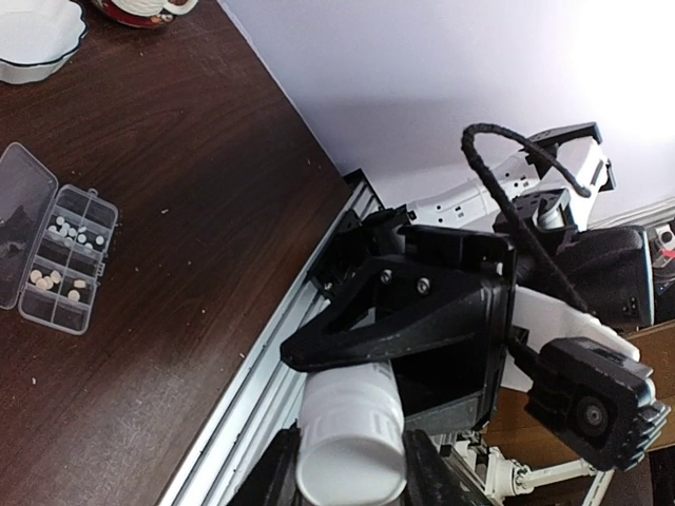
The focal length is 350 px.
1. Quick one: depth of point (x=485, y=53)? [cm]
It's 51.0 cm away.
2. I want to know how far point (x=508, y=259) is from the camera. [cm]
14.4 cm from the camera.
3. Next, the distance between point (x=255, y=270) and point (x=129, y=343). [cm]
I'd say 19.2 cm.
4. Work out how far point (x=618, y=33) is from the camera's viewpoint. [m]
The depth is 0.395 m.
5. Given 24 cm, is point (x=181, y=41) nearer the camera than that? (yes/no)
no
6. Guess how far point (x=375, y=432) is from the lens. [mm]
I'd estimate 79 mm.
